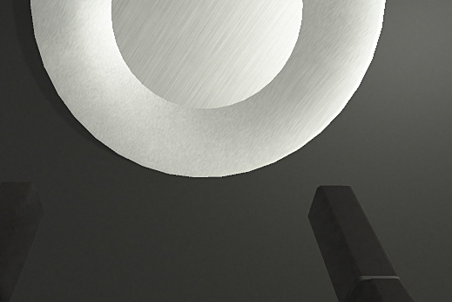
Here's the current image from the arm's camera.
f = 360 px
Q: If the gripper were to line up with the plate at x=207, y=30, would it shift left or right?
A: right
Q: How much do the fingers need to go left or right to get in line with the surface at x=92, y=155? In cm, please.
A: 6.6 centimetres to the left
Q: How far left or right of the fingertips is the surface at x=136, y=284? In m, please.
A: 0.036 metres to the left
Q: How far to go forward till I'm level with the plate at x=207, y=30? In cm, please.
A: roughly 17.0 centimetres
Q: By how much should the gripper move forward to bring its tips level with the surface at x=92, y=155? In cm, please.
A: roughly 14.3 centimetres
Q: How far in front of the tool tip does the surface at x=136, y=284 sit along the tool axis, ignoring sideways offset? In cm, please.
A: roughly 10.6 centimetres
